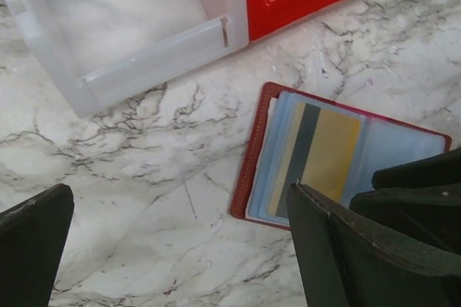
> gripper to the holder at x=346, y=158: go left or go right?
Right.
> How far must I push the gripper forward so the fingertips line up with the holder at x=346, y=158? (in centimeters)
About 9.2 centimetres.
